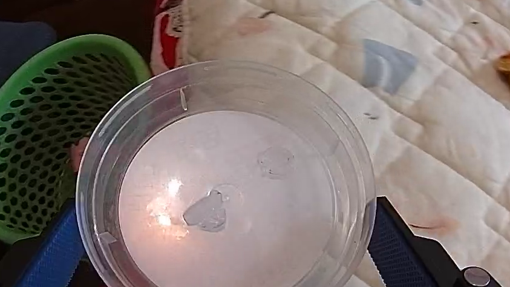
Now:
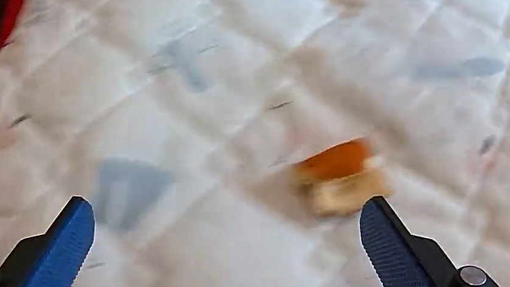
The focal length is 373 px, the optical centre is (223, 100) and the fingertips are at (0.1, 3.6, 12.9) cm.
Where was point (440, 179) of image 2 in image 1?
out of view
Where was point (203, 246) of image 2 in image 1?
[452, 107]
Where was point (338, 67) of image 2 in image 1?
[504, 4]
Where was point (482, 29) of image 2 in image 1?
out of view
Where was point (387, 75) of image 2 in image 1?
out of view
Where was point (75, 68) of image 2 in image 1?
out of view
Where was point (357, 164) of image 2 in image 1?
out of view
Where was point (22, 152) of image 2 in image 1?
[279, 36]
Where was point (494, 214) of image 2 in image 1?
out of view
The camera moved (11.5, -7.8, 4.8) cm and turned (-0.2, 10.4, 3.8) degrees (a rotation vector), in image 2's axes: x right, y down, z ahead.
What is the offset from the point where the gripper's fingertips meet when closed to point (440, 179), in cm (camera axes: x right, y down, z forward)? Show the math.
Match in image 1: out of view, so can't triangulate
Estimated depth ≈ 19.1 cm
Right of the camera ≈ 12.9 cm
Down from the camera ≈ 4.7 cm
From the fingertips = (right, down, depth) - fingertips = (12.9, 4.7, 19.1) - (0.1, 3.6, 12.9) = (12.8, 1.1, 6.2) cm
Would the fingertips close on that exact spot? no
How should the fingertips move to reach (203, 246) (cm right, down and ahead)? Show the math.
Match in image 1: (452, 107)
Lens distortion: too large to triangulate
Estimated depth ≈ 17.8 cm
Right of the camera ≈ -1.0 cm
Down from the camera ≈ 7.4 cm
From the fingertips = (right, down, depth) - fingertips = (-1.0, 7.4, 17.8) - (0.1, 3.6, 12.9) = (-1.1, 3.8, 4.9) cm
Would the fingertips close on that exact spot? no
